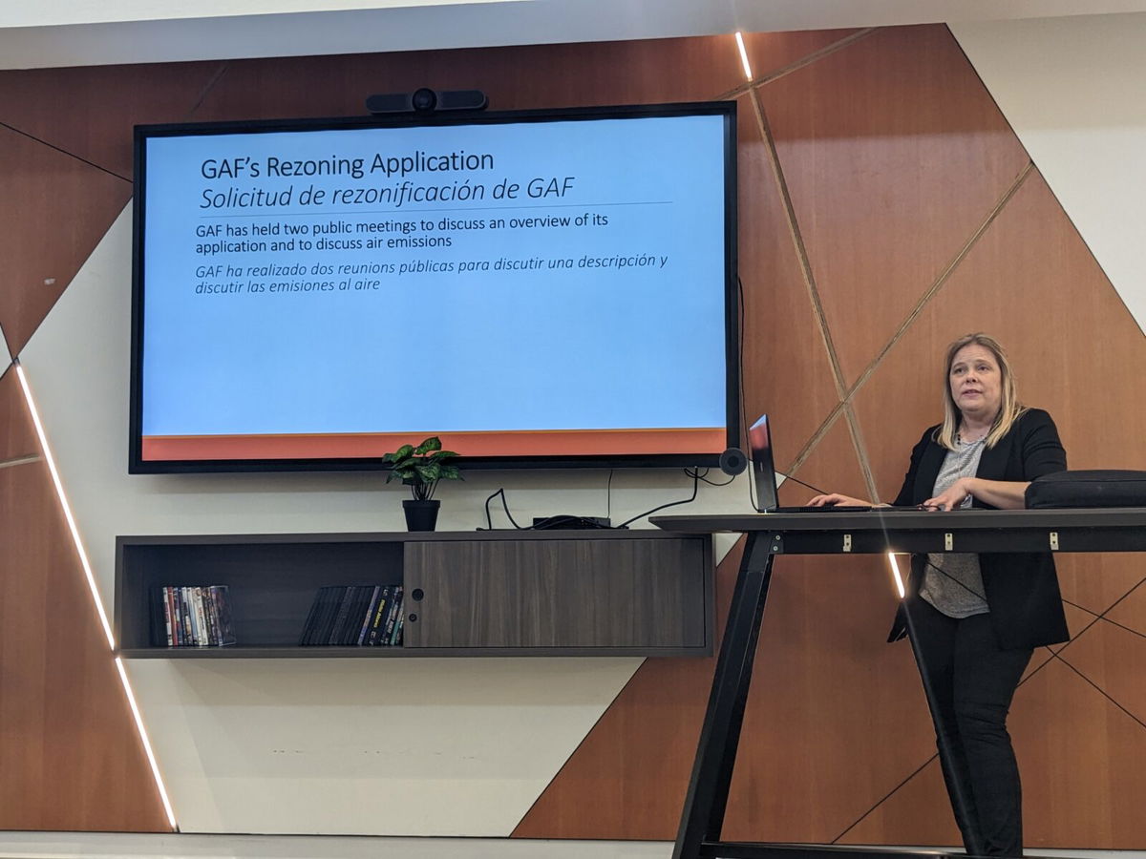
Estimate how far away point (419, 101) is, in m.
3.273
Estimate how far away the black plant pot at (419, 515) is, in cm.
298.2
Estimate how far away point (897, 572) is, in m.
3.074
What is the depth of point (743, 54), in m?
3.268
